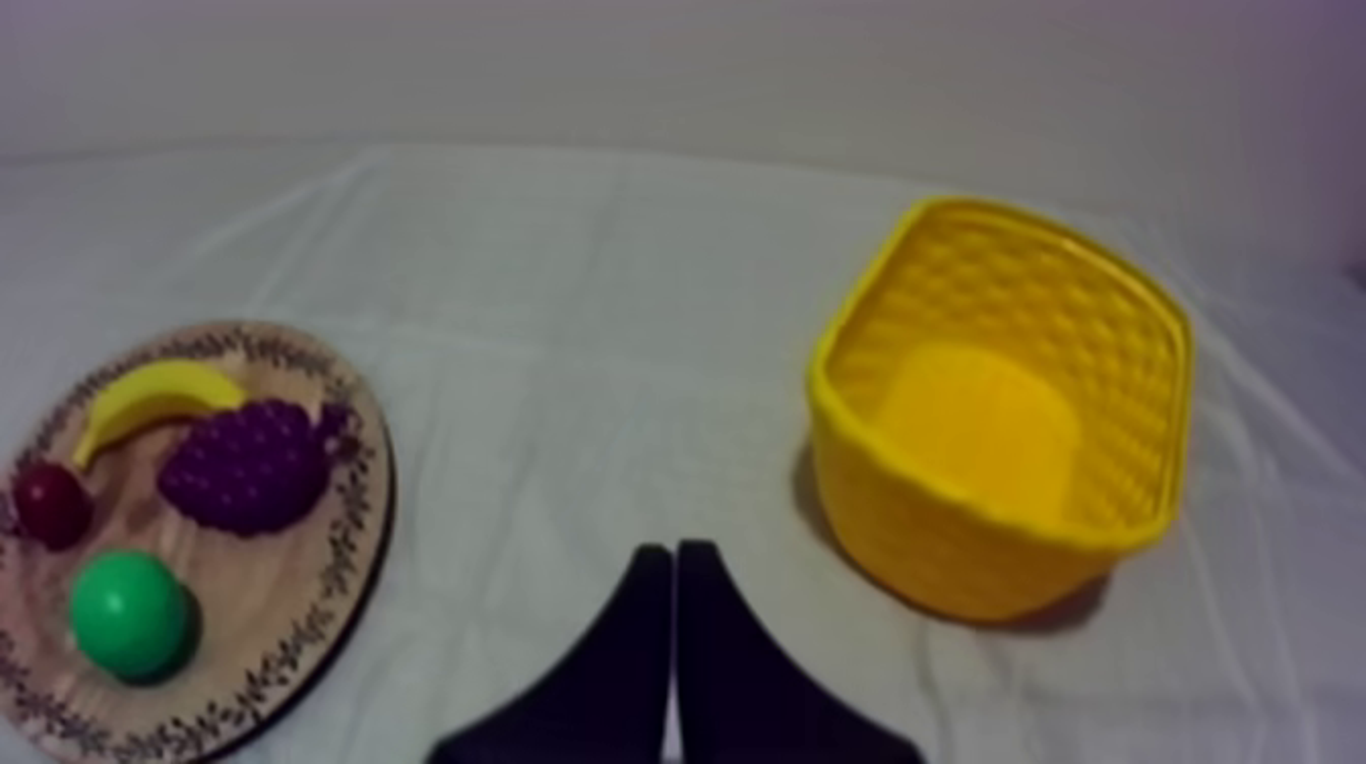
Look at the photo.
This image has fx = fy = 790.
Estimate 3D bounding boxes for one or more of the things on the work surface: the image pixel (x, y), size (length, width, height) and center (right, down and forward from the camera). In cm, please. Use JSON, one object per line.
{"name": "yellow basket", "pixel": [1001, 403], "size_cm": [21.1, 17.7, 10.3], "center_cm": [16.4, 1.4, 38.5]}

